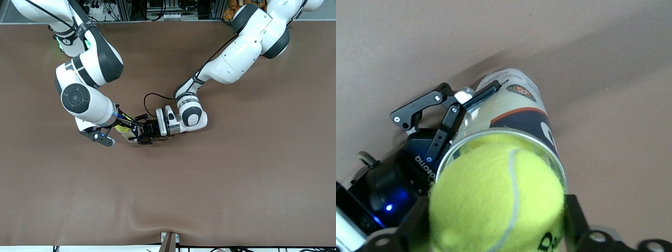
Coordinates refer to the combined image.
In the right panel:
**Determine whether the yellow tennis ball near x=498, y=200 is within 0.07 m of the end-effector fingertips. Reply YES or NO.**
YES

